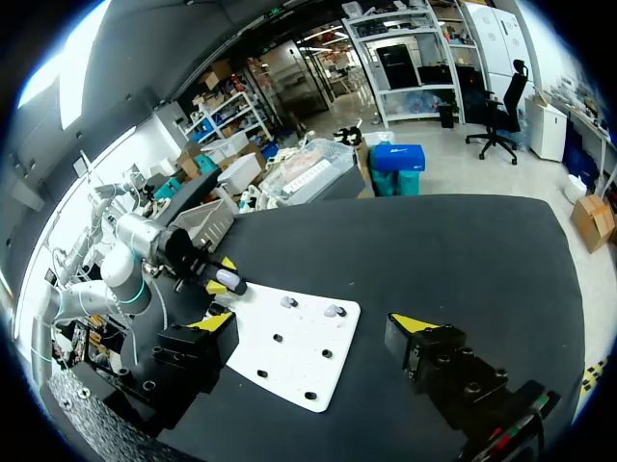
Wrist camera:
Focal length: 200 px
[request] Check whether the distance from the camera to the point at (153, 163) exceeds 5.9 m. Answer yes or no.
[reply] No
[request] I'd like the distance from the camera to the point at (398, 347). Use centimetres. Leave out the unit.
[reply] 8.3
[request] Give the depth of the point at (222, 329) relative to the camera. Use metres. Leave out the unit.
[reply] 0.082
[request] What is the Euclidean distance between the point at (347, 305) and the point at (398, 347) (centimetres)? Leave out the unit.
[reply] 18.7
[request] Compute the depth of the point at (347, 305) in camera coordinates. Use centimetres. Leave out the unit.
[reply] 26.6
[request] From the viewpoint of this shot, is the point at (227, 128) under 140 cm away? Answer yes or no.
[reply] No
